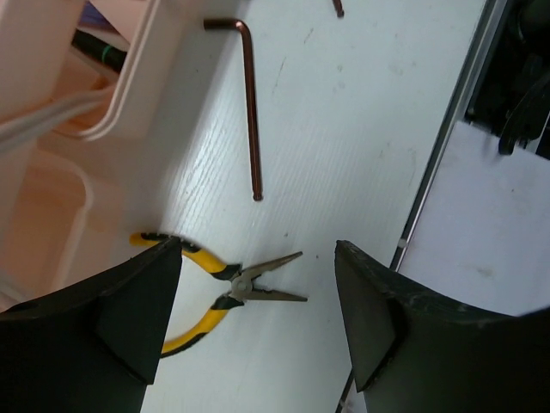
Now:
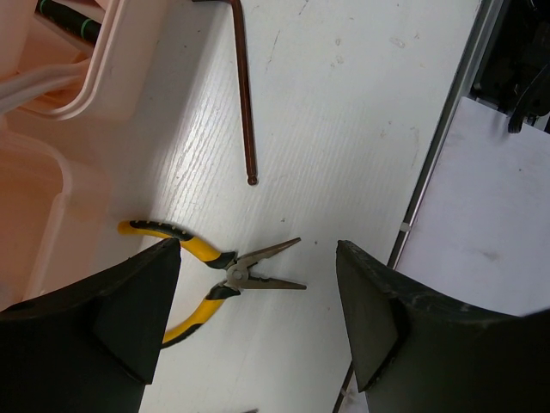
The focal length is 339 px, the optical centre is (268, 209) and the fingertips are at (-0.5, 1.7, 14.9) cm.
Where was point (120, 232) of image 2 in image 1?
[132, 243]
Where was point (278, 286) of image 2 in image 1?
[281, 297]
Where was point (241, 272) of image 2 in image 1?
[246, 283]
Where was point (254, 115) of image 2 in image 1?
[260, 135]
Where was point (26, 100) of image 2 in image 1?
[57, 123]
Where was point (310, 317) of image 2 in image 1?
[311, 329]
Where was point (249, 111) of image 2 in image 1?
[256, 131]
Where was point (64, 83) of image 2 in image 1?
[92, 107]
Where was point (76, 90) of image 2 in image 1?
[102, 113]
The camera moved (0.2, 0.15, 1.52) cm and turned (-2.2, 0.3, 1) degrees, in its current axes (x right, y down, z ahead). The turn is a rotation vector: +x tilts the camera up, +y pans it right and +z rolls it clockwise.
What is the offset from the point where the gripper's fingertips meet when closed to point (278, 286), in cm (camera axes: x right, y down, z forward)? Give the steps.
Match in image 1: (281, 297)
Lens distortion: small
Without the rotation = (281, 297) rotated by (2.2, -0.3, -1) degrees = (281, 283)
Shift in x = 281 − 278 = 3 px, too small to triangulate
Depth by eye ≈ 28.7 cm
Right of the camera = (x − centre x) × depth / focal length = (278 − 268) × 28.7 / 339 = 0.8 cm
Down from the camera = (y − centre y) × depth / focal length = (286 − 209) × 28.7 / 339 = 6.5 cm
Offset = (right, down, depth) − fingertips = (0.8, 6.5, 28.7) − (-0.5, 1.7, 14.9) = (1.3, 4.8, 13.8) cm
Between the fingers? no
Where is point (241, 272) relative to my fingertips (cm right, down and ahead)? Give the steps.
Match in image 1: (246, 283)
Lens distortion: small
Without the rotation = (246, 283) rotated by (2.2, -0.3, -1) degrees = (246, 270)
Shift in x = 246 − 241 = 5 px, too small to triangulate
Depth by eye ≈ 28.0 cm
Right of the camera = (x − centre x) × depth / focal length = (241 − 268) × 28.0 / 339 = -2.2 cm
Down from the camera = (y − centre y) × depth / focal length = (272 − 209) × 28.0 / 339 = 5.2 cm
Offset = (right, down, depth) − fingertips = (-2.2, 5.2, 28.0) − (-0.5, 1.7, 14.9) = (-1.7, 3.5, 13.1) cm
Between the fingers? no
